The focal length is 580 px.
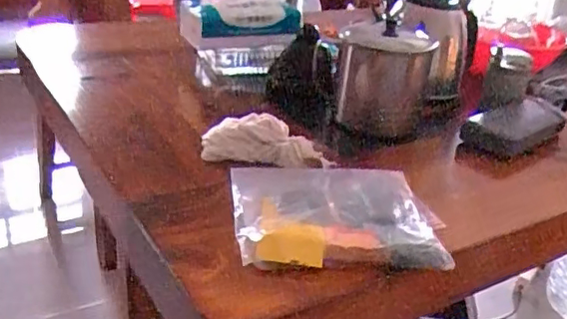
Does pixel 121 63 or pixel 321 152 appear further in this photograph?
pixel 121 63

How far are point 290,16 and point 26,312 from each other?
1.013 metres

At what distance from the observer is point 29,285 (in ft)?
5.032

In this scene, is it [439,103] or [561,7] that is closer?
[439,103]

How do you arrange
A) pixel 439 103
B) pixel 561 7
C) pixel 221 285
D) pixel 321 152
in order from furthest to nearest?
pixel 561 7 > pixel 439 103 > pixel 321 152 > pixel 221 285

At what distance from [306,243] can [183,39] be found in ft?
1.643

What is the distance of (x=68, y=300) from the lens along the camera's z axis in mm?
1466

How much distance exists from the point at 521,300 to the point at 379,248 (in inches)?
51.94

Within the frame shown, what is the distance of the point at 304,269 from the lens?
0.461 m

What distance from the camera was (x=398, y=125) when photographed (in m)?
0.800

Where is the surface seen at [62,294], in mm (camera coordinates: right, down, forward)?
(-570, 349, 1500)

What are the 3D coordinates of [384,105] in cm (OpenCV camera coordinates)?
(13.4, -7.2, 76.7)

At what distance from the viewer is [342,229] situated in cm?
49.1

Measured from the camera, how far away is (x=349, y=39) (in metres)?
0.727

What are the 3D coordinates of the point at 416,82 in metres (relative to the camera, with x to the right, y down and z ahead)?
(0.169, -0.098, 0.737)

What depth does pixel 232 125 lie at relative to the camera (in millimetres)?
624

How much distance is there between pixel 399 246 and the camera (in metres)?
0.466

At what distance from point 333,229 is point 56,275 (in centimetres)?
131.1

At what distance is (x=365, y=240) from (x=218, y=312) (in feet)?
0.435

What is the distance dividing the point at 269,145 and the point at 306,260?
0.190 meters

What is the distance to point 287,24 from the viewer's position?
0.867 meters

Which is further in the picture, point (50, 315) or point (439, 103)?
point (50, 315)

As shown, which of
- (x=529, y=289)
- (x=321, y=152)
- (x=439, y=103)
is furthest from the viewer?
(x=529, y=289)
